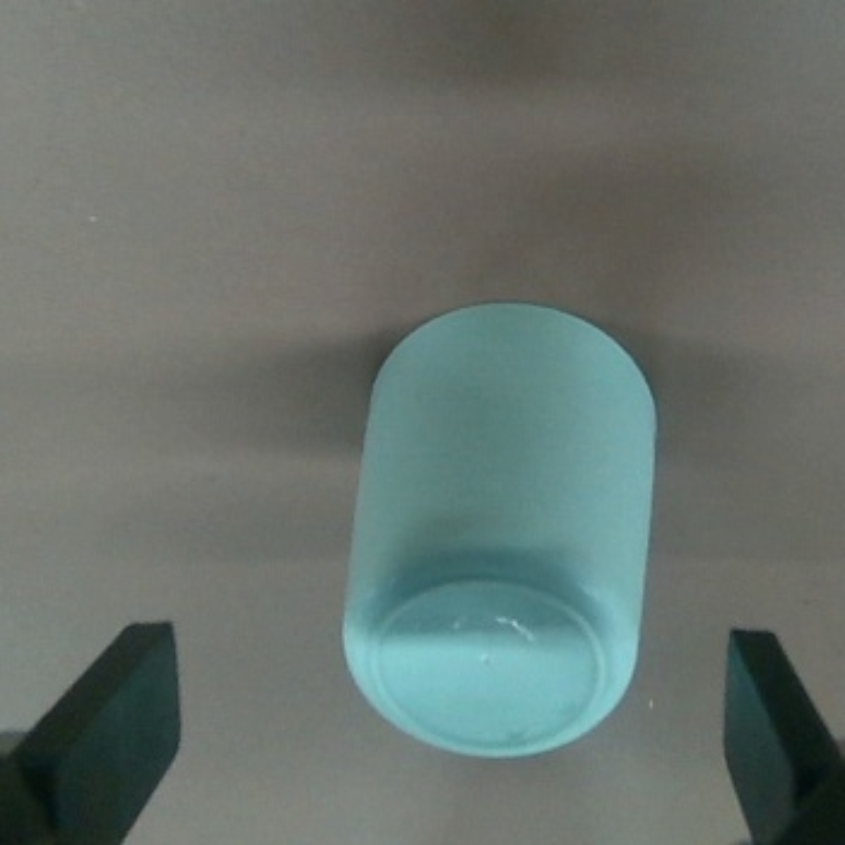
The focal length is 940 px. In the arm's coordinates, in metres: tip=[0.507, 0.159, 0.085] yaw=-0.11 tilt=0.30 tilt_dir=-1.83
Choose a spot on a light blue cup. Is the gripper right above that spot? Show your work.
Light blue cup: at (504, 489)
Going straight down, the gripper lands at: (466, 618)
Error right in the image: about 0.006 m
Error up in the image: about 0.016 m
Image right, in the arm's axes = (cos(yaw), sin(yaw)) = (cos(-0.11), sin(-0.11)) = (0.994, -0.110)
Image up, in the arm's axes = (-sin(yaw), cos(yaw)) = (0.110, 0.994)
Move = error right * image right + error up * image up = 0.006 * (0.994, -0.110) + 0.016 * (0.110, 0.994) = (0.008, 0.015) m
New position = tip + move = (0.507, 0.159) + (0.008, 0.015) = (0.515, 0.174) m
Length of the move = sqrt(0.008^2 + 0.015^2) = 0.017 m
Lined up (within 0.02 m)? 0.017 < 0.02, so yes
